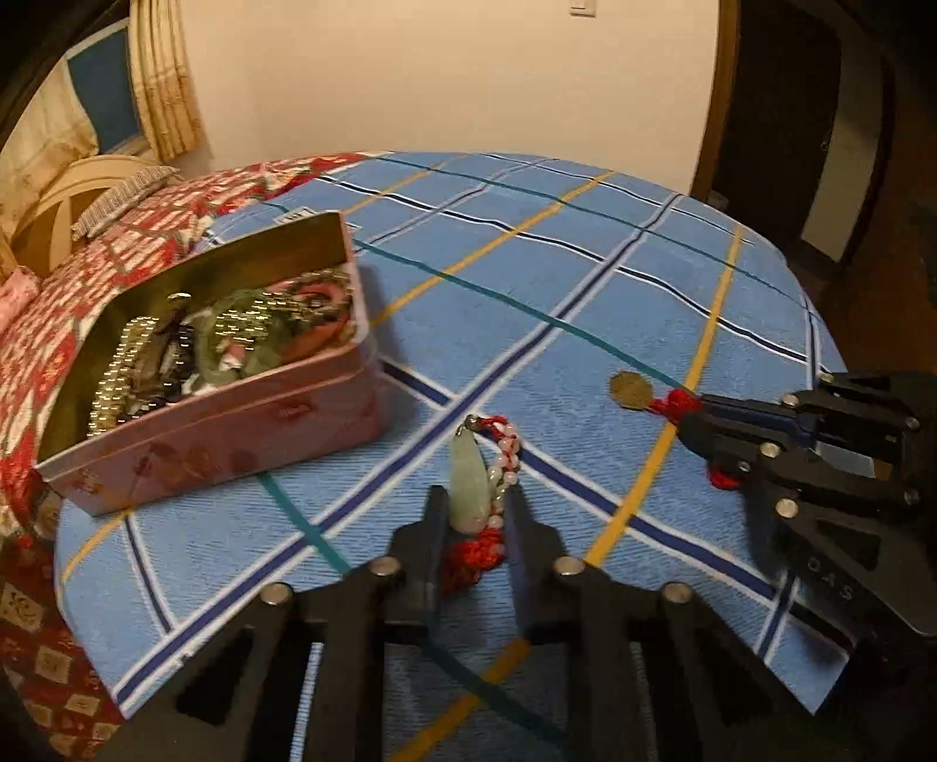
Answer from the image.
Operator: how far is the pale jade pendant from the camera along each axis (x right, y down, z forward)? give three numbers in centimetres.
Robot: (-0.1, 3.3, 12.2)
